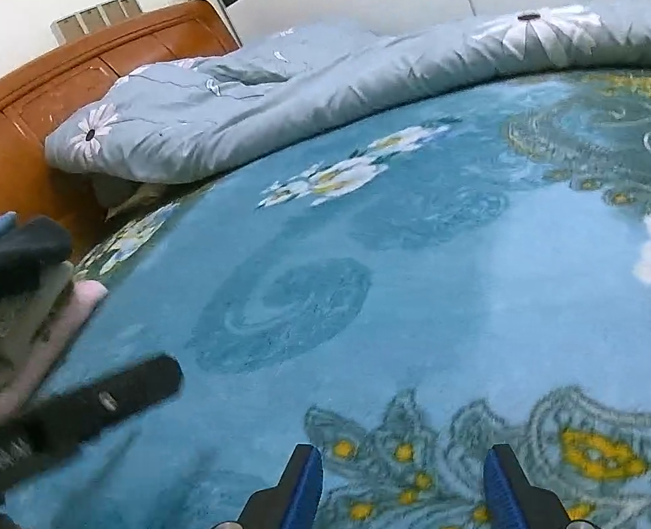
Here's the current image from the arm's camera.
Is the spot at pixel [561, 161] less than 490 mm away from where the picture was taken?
yes
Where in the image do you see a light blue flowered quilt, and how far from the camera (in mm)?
[402, 72], 545 mm
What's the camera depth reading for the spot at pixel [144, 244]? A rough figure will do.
The distance from the camera to the spot at pixel [144, 244] is 646 mm.
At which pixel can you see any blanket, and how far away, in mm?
[467, 290], 184 mm
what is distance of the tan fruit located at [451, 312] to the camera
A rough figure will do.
I can't spot any tan fruit.
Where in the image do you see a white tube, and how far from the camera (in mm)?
This photo doesn't show any white tube.
